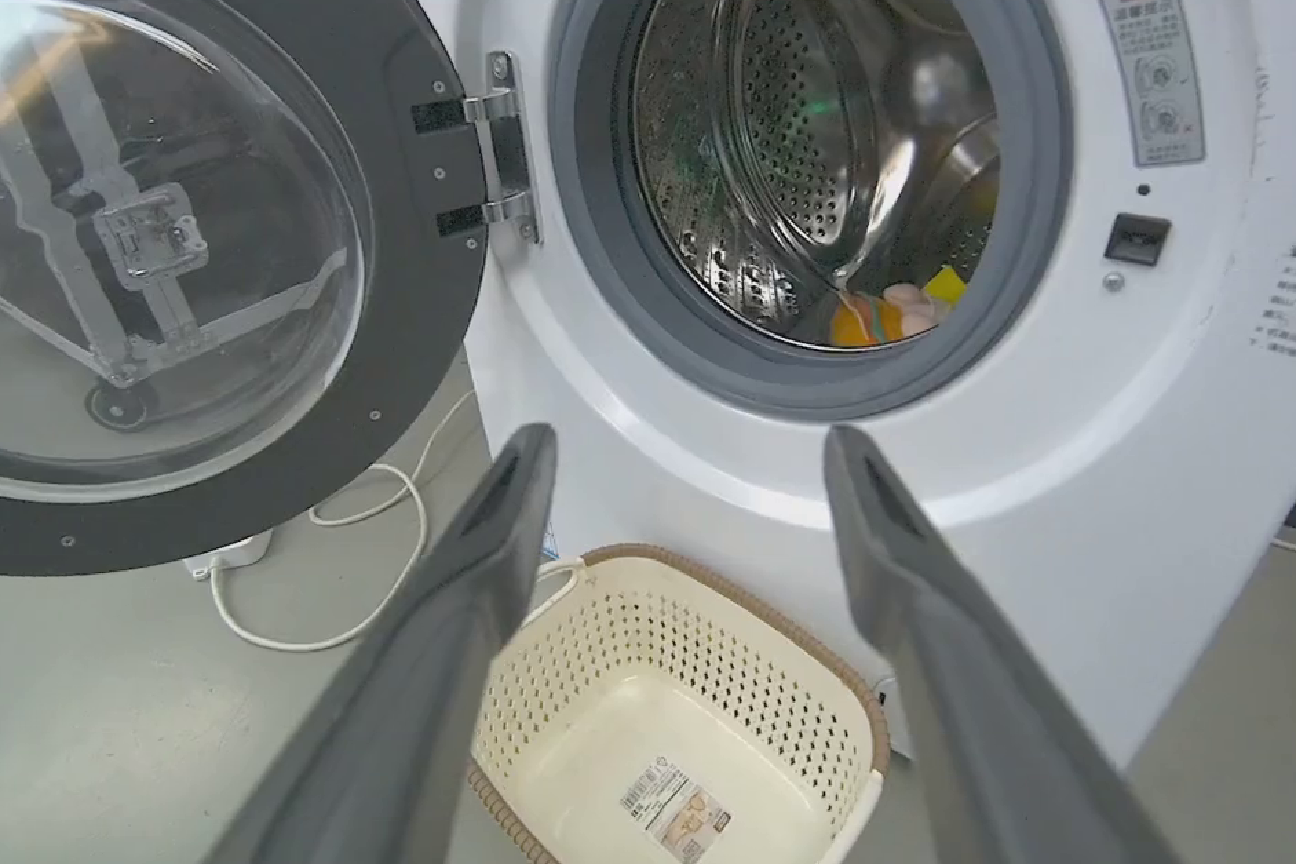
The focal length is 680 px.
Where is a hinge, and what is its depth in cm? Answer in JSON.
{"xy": [493, 110], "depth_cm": 48.9}
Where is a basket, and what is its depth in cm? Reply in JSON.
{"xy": [678, 772], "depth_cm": 59.5}
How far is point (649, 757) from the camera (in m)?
0.61
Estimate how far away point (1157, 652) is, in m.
0.38
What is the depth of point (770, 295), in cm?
78.6
